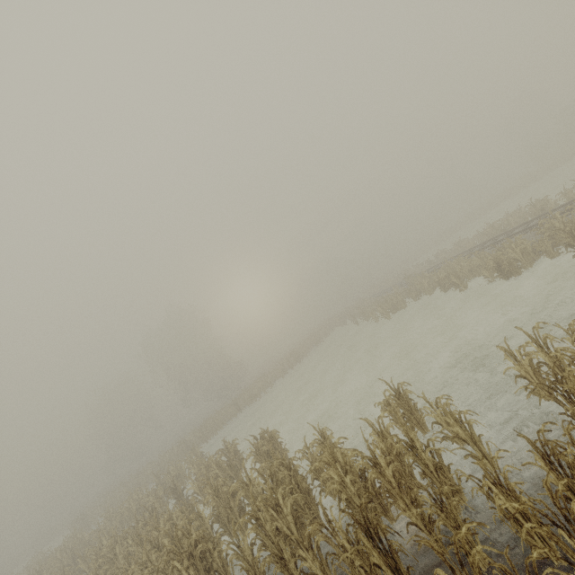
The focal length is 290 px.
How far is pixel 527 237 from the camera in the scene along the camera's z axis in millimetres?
15812

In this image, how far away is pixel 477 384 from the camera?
848 cm

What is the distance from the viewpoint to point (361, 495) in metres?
5.76

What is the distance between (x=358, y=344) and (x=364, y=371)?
25.4 feet

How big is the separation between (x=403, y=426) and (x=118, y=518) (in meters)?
23.2

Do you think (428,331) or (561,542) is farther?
(428,331)

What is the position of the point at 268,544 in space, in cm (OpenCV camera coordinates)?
(-41, 550, 616)

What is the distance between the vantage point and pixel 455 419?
18.2 feet

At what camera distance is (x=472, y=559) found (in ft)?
10.2

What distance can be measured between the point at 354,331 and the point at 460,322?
1897 centimetres

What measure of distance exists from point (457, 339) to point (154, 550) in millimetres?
13163

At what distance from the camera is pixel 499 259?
46.7ft

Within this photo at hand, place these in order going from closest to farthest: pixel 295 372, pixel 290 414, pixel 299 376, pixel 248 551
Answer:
1. pixel 248 551
2. pixel 290 414
3. pixel 299 376
4. pixel 295 372

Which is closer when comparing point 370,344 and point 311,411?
point 311,411

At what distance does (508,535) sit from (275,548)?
4474 mm

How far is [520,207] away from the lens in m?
23.7

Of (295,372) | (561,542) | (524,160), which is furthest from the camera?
(524,160)

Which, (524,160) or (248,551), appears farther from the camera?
(524,160)

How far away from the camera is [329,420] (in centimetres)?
1380
